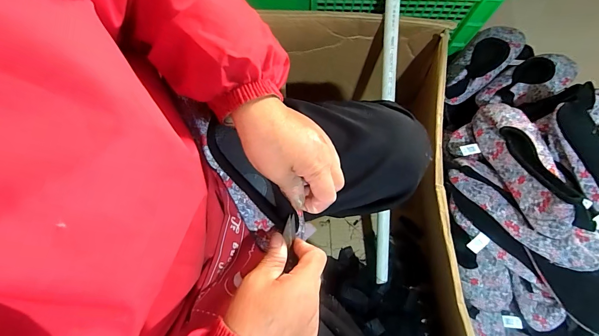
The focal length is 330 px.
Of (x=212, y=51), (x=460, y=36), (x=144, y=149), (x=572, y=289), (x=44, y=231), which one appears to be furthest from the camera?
(x=460, y=36)

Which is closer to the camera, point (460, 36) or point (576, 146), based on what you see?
point (576, 146)

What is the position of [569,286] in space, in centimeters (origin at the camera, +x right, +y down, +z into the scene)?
(43.4, 19.0, 52.4)

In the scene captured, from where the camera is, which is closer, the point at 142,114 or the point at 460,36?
the point at 142,114

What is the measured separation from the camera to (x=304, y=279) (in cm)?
28.6

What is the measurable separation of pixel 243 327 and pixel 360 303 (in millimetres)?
493

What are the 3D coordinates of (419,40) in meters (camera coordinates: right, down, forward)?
(0.232, -0.247, 0.630)

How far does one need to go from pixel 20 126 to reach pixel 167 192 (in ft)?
0.31

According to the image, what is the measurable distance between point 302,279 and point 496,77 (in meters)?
0.65

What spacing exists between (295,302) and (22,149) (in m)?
0.21

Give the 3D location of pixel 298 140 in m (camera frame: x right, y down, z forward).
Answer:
(-0.001, -0.026, 0.300)

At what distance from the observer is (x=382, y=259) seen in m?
0.67

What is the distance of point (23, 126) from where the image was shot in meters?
0.16

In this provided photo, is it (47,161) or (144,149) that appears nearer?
(47,161)

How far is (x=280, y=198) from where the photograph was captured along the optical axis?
14.14 inches

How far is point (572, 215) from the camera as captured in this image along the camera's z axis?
1.561 feet

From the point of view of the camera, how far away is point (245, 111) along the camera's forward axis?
293 millimetres

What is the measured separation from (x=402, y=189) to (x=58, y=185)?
0.36 metres

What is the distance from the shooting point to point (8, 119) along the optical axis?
0.16 m

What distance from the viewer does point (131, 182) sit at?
0.21 metres

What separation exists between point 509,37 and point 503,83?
0.426ft

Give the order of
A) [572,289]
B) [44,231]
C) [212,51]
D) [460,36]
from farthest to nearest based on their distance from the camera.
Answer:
[460,36], [572,289], [212,51], [44,231]

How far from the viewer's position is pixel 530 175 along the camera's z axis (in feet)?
1.74
